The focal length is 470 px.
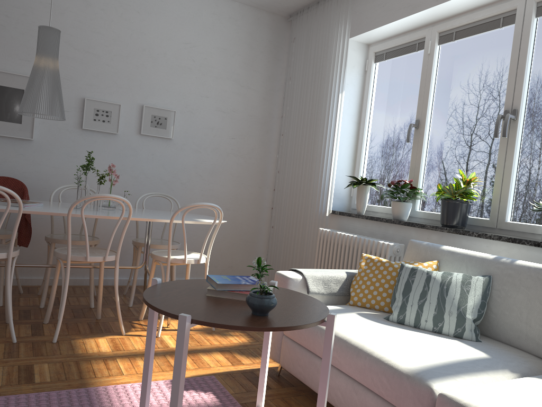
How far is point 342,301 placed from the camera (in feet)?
8.91

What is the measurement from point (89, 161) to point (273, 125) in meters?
2.24

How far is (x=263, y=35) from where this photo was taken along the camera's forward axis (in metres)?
4.93

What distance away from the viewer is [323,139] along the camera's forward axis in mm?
4198

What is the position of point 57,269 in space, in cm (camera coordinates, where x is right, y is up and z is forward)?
(-141, -38, 309)

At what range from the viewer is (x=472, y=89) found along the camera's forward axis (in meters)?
3.25

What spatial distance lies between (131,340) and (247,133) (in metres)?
2.63

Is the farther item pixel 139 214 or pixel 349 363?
pixel 139 214

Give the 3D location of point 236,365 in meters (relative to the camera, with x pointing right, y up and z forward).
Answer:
(-0.20, -0.91, 2.77)

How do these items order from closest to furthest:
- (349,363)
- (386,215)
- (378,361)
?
1. (378,361)
2. (349,363)
3. (386,215)

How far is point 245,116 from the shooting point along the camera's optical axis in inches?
194

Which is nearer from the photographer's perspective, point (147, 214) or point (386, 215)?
point (147, 214)

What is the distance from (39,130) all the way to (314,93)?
2454 millimetres

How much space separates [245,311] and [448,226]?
6.68 feet

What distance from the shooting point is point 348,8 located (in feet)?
13.3

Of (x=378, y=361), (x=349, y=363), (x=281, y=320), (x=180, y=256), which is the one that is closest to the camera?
(x=281, y=320)

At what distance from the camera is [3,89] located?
3.84 metres

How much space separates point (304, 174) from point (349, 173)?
1.43 ft

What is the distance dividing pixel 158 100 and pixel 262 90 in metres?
1.13

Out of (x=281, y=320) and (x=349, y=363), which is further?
(x=349, y=363)

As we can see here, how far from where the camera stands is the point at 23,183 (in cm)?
379

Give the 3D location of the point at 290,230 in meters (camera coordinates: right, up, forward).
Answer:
(0.19, -0.18, 4.62)

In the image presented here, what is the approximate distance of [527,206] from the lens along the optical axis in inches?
112
